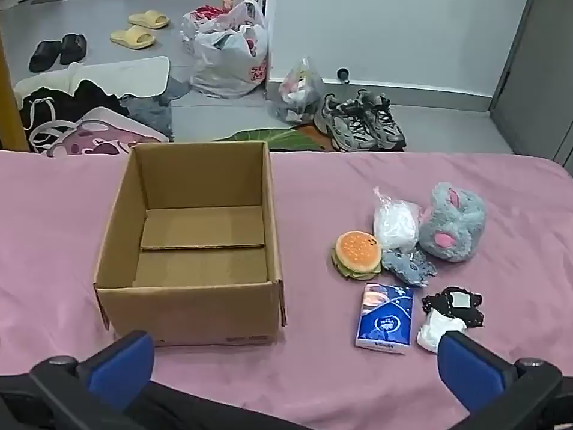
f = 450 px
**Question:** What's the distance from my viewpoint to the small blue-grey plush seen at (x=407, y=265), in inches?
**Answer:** approximately 19 inches

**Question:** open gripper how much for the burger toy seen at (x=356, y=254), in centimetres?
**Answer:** approximately 5 centimetres

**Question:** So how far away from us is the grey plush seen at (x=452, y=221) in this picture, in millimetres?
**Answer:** approximately 478 millimetres

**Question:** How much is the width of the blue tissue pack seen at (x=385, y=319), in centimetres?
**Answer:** approximately 5 centimetres

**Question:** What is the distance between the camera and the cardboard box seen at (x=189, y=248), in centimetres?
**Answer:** approximately 48 centimetres

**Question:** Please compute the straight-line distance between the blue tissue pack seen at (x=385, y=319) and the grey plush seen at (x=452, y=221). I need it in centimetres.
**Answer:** approximately 14 centimetres

